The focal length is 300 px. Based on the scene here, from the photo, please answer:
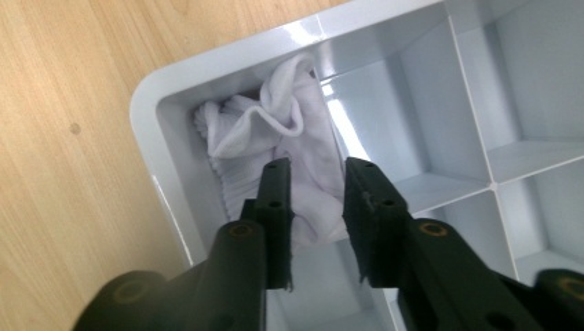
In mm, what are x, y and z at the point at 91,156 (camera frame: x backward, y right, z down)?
(-178, -120, -5)

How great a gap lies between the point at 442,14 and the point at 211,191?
0.379 ft

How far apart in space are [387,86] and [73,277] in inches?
8.95

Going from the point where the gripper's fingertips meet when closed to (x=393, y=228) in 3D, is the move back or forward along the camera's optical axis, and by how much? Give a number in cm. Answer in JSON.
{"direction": "back", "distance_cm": 3.9}

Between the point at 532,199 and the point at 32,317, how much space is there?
326mm

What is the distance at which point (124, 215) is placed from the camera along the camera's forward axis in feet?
0.602

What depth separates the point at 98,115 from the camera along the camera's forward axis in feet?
0.577

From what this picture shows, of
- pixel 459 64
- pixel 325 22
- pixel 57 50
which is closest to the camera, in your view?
pixel 325 22

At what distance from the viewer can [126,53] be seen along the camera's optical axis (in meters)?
0.172

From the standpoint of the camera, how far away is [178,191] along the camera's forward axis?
10.0 centimetres

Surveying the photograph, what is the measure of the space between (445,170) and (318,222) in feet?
0.305

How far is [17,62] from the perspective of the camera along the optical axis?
0.171 meters

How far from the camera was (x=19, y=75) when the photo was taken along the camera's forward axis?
17.2cm

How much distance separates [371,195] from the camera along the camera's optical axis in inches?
3.12

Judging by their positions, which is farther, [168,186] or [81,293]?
[81,293]

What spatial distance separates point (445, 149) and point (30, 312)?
0.269 metres

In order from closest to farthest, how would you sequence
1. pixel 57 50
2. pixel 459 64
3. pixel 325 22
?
pixel 325 22
pixel 459 64
pixel 57 50

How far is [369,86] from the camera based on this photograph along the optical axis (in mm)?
177

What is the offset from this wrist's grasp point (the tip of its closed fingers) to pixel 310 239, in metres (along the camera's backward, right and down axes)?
(-0.005, -0.001, 0.023)

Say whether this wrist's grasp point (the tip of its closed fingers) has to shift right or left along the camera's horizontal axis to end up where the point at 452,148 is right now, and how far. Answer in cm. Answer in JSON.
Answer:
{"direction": "right", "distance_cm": 7.3}

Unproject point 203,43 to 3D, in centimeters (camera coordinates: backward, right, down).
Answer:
(-17.3, -5.1, -7.1)

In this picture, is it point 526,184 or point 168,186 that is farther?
point 526,184

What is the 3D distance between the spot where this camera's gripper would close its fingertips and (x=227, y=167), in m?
0.036

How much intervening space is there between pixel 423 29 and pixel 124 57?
16.0 centimetres

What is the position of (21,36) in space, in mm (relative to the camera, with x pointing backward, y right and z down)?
(-170, -154, -73)

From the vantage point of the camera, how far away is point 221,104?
0.431 ft

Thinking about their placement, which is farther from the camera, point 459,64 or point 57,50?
point 57,50
